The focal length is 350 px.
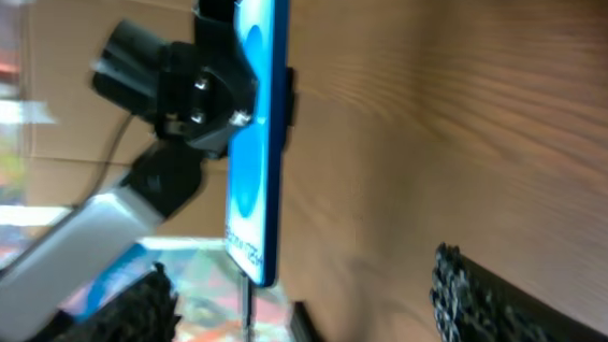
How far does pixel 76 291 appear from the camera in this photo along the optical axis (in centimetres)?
31.2

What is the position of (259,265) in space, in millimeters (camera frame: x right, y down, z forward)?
(-20, 43, 159)

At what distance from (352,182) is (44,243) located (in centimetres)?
38.2

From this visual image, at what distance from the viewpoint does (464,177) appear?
329 mm

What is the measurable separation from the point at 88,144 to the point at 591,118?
37.22 inches

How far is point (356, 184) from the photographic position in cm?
52.1

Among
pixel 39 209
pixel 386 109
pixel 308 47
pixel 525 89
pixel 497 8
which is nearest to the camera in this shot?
pixel 525 89

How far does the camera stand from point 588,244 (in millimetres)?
230

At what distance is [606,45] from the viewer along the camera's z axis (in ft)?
0.74

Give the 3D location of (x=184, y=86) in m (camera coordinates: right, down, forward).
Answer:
(-0.079, -0.056, 0.226)

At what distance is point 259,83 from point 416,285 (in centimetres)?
30.6

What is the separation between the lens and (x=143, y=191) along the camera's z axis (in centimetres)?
30.2

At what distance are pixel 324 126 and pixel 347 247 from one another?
0.761 feet

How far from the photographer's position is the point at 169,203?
1.018 feet

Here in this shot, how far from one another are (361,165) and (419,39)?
185 mm

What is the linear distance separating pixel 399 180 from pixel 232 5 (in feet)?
0.93

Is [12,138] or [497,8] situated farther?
[12,138]

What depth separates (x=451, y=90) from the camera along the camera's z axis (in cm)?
35.1

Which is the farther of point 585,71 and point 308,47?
point 308,47

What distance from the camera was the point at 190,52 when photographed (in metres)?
0.22

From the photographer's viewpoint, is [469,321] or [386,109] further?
[386,109]

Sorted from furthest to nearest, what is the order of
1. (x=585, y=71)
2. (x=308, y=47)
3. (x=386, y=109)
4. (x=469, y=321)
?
(x=308, y=47)
(x=386, y=109)
(x=585, y=71)
(x=469, y=321)

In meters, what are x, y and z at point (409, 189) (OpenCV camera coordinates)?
(0.120, 0.021, 0.401)
